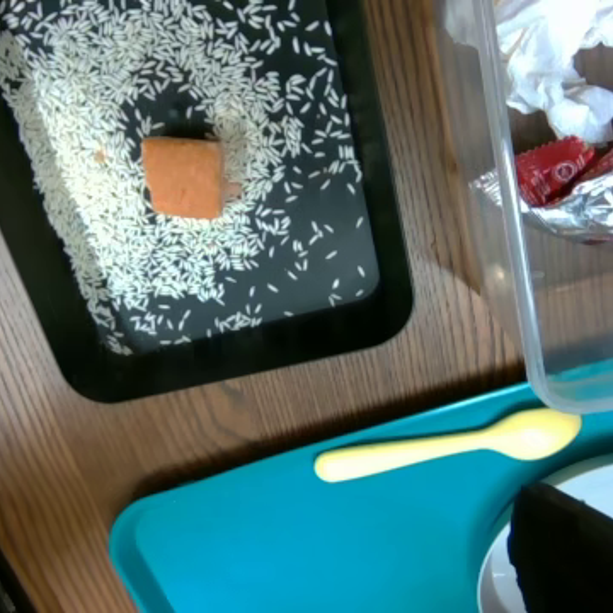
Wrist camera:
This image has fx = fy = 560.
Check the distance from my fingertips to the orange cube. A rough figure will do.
8 inches
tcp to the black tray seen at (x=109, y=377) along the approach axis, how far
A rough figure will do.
8 inches
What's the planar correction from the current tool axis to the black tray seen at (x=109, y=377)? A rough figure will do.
left: 3 inches, down: 4 inches
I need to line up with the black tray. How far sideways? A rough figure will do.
left: 3 inches
